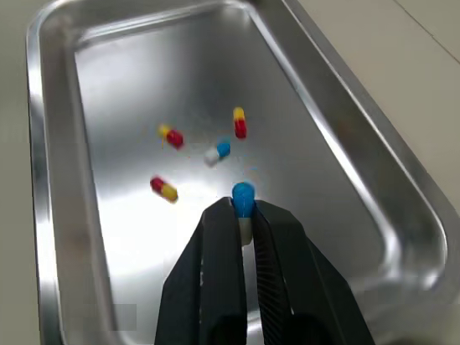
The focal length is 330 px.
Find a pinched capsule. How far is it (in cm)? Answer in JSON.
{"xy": [240, 125], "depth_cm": 23.3}
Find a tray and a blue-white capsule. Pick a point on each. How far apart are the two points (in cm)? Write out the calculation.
Tray: at (128, 58), depth: about 27.4 cm
Blue-white capsule: at (219, 151), depth: about 22.3 cm
Offset across the image: about 11.4 cm
Depth offset = 27.4 - 22.3 = 5.1 cm
Total distance = sqrt(offset across the image^2 + depth offset^2) = sqrt(11.4^2 + 5.1^2) = 12.5 cm
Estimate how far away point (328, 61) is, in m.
0.23
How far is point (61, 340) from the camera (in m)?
0.15
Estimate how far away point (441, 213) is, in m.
0.17
